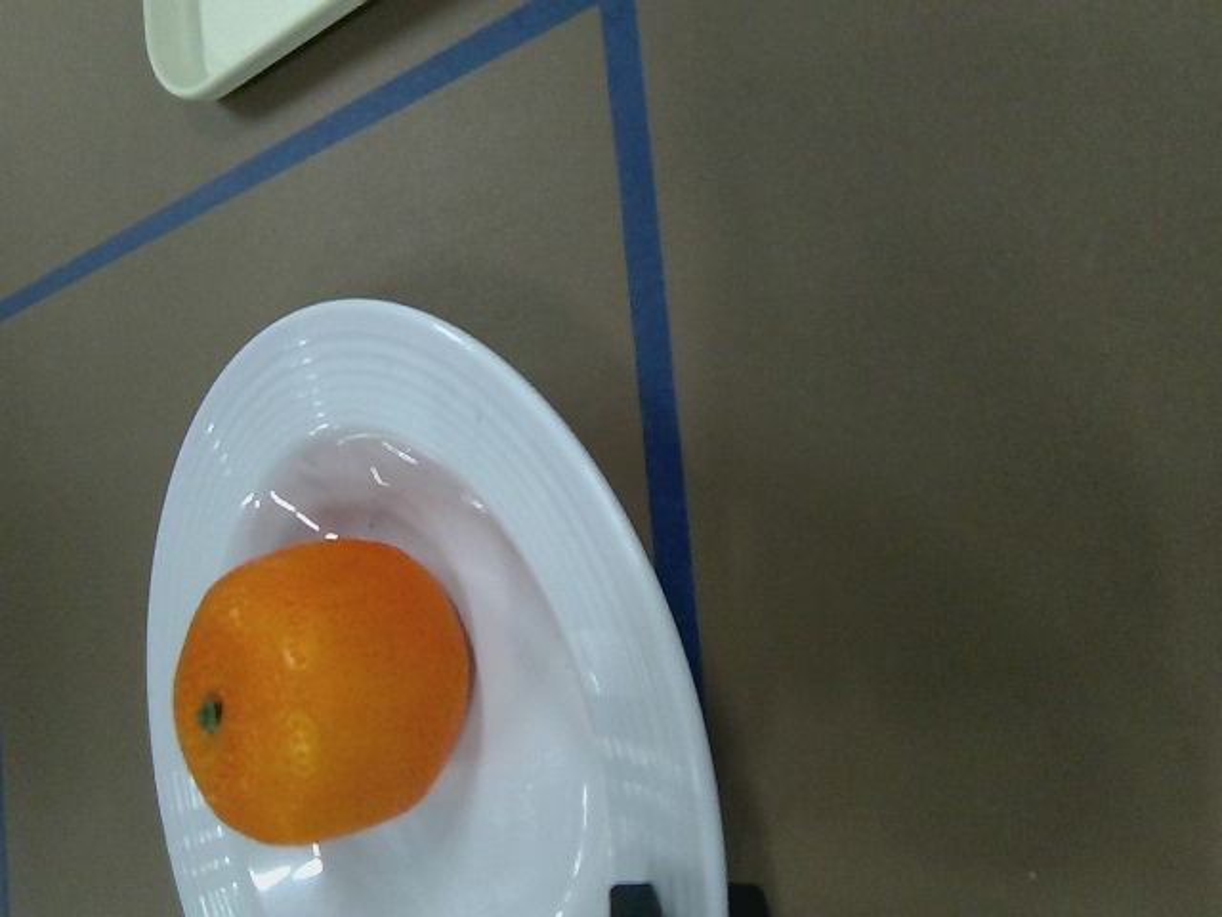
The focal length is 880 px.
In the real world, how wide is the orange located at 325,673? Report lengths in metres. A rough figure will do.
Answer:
around 0.07 metres
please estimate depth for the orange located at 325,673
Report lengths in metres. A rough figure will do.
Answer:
around 0.18 metres
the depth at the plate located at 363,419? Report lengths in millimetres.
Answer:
around 201 millimetres
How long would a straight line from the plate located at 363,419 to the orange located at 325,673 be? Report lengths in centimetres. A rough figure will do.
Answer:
around 6 centimetres
